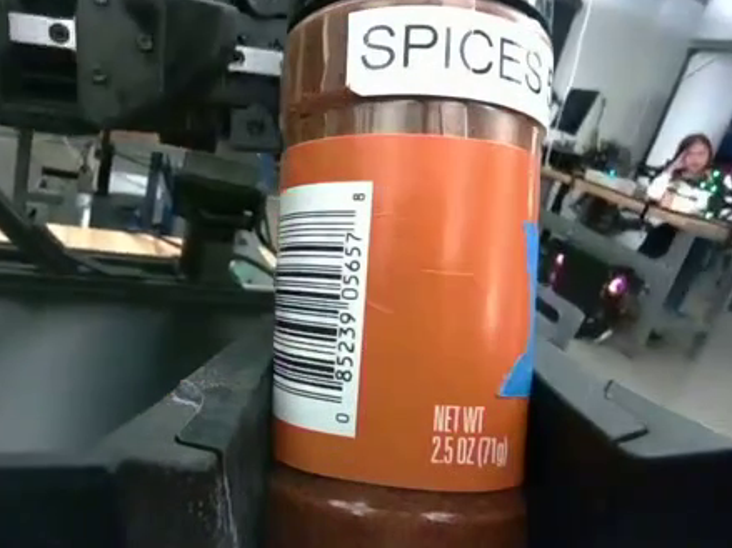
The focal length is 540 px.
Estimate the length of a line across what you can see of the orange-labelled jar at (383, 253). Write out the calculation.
True size ≈ 4.1 cm
Edge pixels: (277, 250), (536, 258)
Size in pixels = √((536 − 277)² + (258 − 250)²) = 259 px
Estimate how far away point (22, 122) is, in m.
0.181
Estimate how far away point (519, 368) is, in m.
0.079
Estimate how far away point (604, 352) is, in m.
3.077
